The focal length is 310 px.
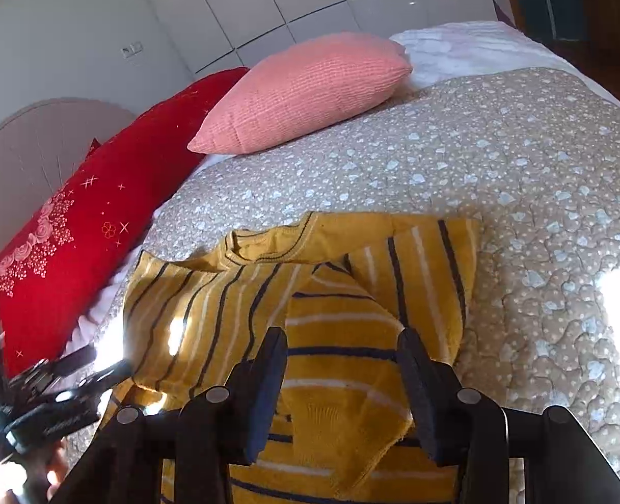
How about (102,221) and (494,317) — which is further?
(102,221)

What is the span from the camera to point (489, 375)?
0.161 metres

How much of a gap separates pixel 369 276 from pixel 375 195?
12.5 cm

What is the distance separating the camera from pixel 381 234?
274 millimetres

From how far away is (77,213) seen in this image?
1.610ft

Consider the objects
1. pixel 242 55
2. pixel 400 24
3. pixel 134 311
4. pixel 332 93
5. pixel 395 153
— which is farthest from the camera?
pixel 242 55

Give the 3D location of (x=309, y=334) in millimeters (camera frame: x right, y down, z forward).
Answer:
(-1, 49, 184)

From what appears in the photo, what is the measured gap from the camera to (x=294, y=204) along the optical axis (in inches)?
16.07

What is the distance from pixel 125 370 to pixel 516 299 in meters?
0.318

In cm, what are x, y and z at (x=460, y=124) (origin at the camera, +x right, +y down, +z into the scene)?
(19.5, -17.1, 35.5)

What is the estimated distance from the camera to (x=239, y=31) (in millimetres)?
1719

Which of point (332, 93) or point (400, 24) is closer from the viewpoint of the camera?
point (332, 93)

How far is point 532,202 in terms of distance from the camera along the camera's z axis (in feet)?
0.746

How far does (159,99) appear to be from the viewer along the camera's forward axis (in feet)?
5.790

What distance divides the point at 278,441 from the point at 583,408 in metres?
0.199

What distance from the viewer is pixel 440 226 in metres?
0.236

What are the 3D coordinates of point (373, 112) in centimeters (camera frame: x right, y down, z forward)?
(10.5, -23.9, 49.2)

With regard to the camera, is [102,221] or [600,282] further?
[102,221]

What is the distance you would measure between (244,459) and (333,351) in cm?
11.1

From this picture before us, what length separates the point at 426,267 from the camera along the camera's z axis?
217 mm

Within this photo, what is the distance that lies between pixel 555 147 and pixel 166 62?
238.7cm

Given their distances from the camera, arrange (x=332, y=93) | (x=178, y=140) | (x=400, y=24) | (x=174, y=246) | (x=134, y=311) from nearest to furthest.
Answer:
(x=134, y=311) < (x=332, y=93) < (x=174, y=246) < (x=178, y=140) < (x=400, y=24)

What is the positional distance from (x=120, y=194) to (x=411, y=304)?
0.609 meters
